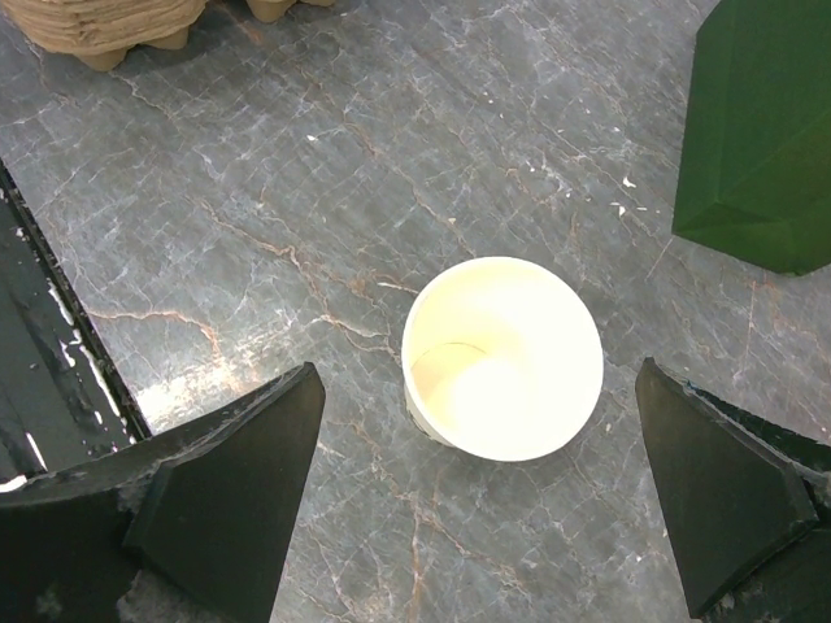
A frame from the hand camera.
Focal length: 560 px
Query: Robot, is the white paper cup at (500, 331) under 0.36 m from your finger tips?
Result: yes
